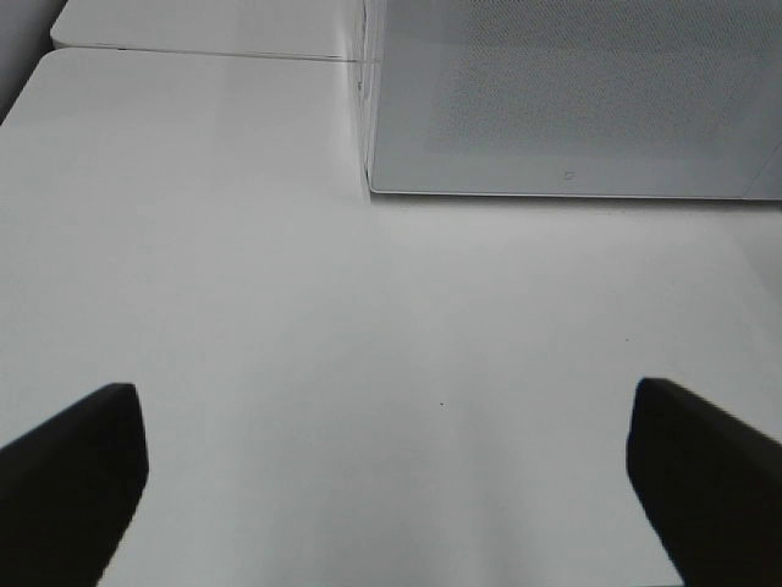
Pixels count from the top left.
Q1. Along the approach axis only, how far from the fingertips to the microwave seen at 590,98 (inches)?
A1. about 15.1 in

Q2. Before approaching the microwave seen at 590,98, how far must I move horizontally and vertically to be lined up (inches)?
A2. 6.4 in to the right / 1.1 in up

